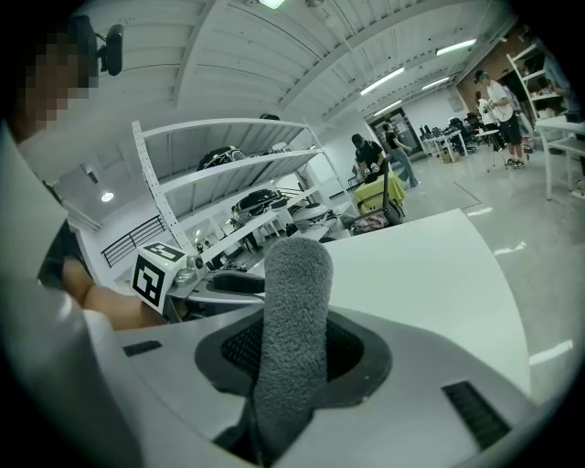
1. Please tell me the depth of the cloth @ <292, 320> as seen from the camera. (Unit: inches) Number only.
2.5
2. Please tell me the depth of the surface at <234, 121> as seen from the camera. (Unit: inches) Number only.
35.1
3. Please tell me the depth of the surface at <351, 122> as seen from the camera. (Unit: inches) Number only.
155.6
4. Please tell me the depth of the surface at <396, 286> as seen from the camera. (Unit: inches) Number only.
9.4
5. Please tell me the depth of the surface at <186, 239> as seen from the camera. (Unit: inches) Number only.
22.5
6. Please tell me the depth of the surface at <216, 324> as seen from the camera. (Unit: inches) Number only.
2.3
